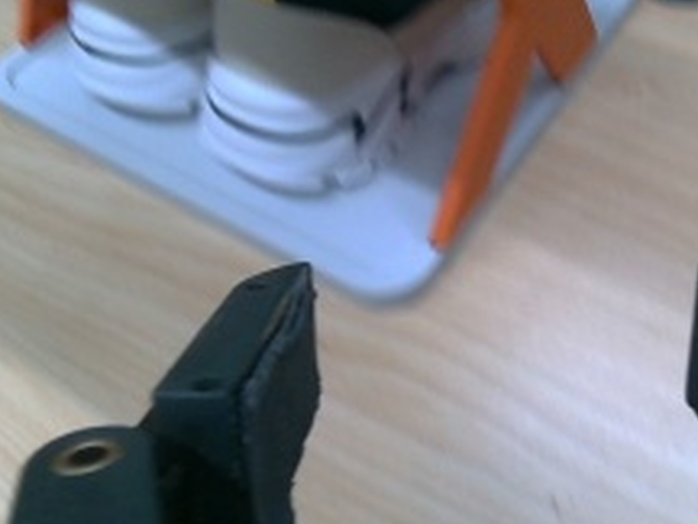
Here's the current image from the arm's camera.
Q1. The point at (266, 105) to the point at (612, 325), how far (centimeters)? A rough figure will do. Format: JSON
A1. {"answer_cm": 16}

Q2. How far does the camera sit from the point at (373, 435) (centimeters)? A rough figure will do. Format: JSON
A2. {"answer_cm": 24}

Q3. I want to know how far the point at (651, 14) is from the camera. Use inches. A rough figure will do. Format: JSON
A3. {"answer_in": 14}

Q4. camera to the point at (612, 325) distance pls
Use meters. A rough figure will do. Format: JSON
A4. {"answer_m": 0.25}

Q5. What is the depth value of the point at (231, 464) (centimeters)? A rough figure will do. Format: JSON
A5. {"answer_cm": 7}

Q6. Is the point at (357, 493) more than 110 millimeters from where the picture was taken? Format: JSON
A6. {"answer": true}

